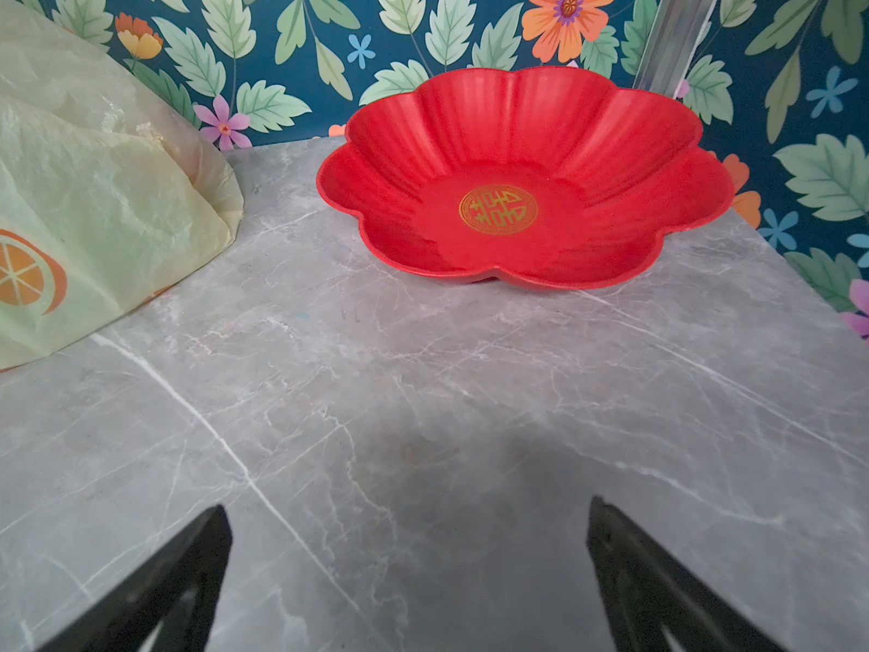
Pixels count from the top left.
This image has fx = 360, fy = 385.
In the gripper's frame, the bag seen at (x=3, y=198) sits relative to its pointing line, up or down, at 5 centimeters up.
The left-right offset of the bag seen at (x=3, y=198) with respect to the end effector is 20 centimeters to the left.
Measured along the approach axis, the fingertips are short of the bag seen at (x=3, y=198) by 13 centimeters.
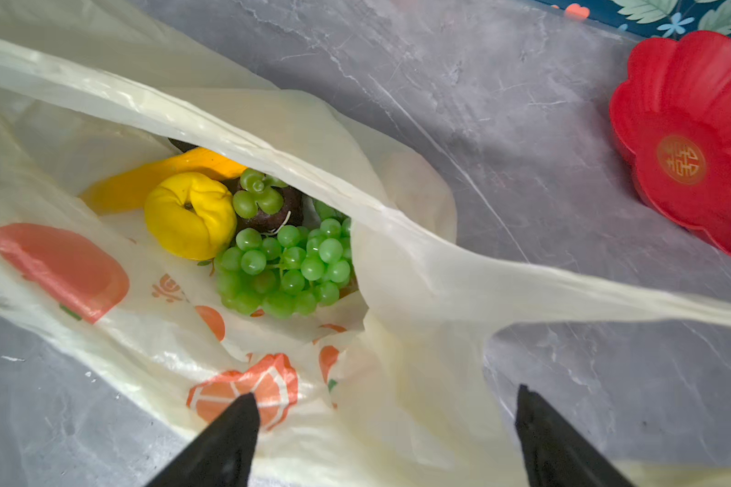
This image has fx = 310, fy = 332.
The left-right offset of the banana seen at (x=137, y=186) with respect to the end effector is 20 centimeters to the left.
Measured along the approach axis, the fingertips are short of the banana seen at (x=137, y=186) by 18 centimeters.
